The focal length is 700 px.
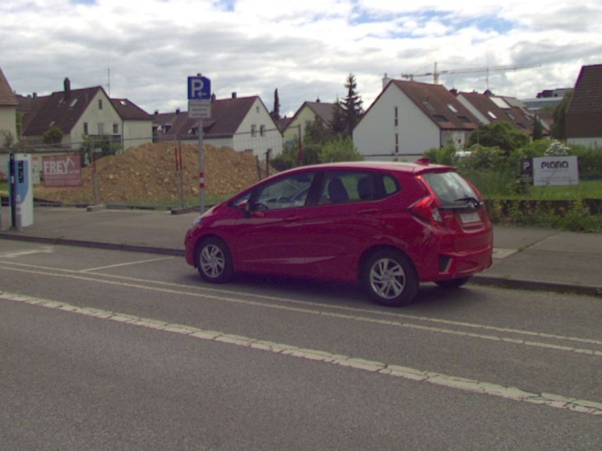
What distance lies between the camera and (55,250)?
12663mm

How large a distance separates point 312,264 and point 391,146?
6676 cm

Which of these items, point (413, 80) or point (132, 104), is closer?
point (132, 104)

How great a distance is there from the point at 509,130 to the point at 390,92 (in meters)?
12.2

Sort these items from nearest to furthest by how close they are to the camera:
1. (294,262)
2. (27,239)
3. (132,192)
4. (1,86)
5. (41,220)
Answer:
(294,262) → (27,239) → (41,220) → (132,192) → (1,86)

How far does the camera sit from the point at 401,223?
742 centimetres

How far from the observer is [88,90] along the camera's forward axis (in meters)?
67.5

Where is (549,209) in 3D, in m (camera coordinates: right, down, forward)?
(4.43, -0.31, 13.19)

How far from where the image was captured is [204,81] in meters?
12.0

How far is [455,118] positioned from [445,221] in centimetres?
6983

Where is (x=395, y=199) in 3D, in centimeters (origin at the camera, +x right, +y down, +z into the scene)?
(98, -27, 755)

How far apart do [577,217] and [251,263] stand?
6775 millimetres

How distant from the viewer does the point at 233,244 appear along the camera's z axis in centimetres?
874

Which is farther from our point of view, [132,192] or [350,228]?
[132,192]

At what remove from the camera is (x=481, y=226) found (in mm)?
7704

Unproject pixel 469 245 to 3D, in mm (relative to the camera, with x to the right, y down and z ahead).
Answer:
(1740, 190, 7627)

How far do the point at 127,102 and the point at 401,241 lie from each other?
6867 cm

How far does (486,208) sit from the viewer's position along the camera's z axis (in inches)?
320

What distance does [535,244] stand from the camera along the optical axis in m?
10.7

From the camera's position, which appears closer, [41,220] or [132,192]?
[41,220]

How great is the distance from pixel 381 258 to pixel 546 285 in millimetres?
2249

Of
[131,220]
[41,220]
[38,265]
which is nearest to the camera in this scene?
[38,265]

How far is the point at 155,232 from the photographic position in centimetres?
1415
